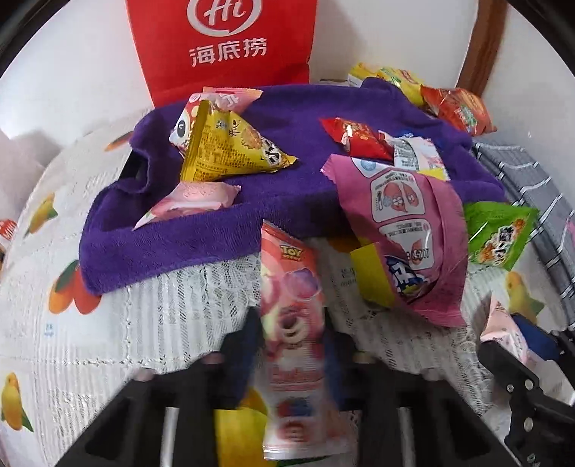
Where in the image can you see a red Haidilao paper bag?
[219,41]

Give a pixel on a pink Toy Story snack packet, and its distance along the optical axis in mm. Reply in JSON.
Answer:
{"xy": [291, 325], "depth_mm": 100}

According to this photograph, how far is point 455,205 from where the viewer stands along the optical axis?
95mm

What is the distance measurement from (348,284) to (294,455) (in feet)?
0.334

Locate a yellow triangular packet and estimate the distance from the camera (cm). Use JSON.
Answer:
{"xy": [223, 147], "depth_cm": 15.6}

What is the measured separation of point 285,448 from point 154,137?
0.906 feet

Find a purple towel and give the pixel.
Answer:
(284, 189)

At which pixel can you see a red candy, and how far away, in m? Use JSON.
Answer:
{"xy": [352, 136], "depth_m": 0.194}

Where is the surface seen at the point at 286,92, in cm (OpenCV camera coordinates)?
(-0.1, -17.7, 25.3)

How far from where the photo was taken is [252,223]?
126 mm

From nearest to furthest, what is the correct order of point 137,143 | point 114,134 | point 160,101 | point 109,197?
point 109,197, point 137,143, point 160,101, point 114,134

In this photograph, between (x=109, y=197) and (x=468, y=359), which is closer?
(x=468, y=359)

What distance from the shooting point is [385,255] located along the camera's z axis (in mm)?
99

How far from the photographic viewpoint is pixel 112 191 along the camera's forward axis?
0.437 ft

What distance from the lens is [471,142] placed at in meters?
0.188

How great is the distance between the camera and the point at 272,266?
11.2 centimetres

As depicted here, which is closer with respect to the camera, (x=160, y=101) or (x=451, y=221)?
(x=451, y=221)

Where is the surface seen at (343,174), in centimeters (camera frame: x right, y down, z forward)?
(2.8, -3.0, 11.4)

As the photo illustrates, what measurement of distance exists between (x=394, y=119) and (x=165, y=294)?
32.0 cm

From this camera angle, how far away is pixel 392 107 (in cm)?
26.5

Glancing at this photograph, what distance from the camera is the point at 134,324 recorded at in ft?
0.377
